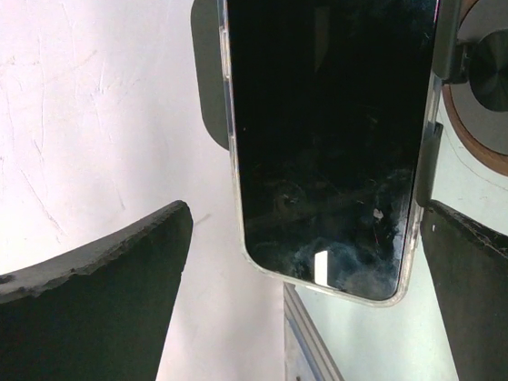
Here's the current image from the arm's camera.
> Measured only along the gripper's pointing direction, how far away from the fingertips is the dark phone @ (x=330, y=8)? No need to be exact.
approximately 32 mm
